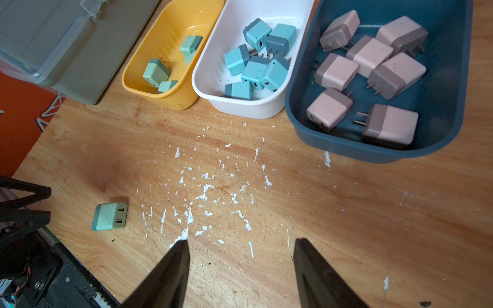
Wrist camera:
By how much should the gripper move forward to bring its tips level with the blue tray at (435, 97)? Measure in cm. 13.3 cm or so.
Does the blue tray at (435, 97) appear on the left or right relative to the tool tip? I'm going with right.
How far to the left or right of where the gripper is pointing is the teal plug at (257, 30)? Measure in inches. Close to 1.1 in to the right.
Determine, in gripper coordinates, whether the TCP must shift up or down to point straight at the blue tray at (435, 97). The gripper should go up.
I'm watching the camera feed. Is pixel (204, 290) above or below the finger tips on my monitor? Pixel (204, 290) appears below the finger tips in the photo.
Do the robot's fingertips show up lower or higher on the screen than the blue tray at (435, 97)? The robot's fingertips are lower in the photo.
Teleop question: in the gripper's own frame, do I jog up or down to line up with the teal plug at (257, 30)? Shift up.
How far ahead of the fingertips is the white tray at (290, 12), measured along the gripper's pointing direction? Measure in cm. Looks like 34.3 cm.
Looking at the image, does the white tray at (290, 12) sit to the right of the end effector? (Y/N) Y
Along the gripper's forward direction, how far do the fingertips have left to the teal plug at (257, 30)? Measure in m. Still 0.329 m.
